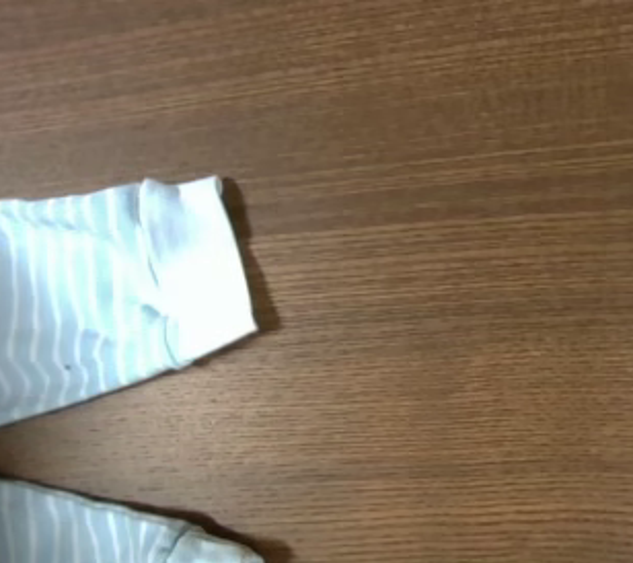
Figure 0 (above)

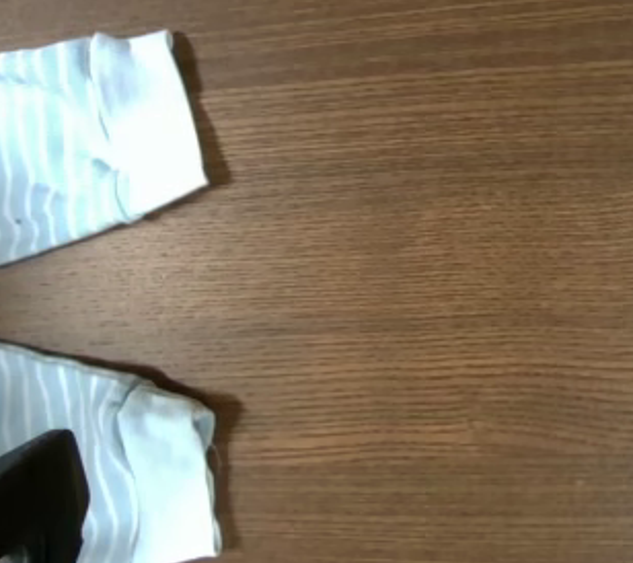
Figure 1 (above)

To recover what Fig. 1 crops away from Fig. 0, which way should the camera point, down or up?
up
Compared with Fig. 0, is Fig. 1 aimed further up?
no
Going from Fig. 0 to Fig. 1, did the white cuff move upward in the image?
yes
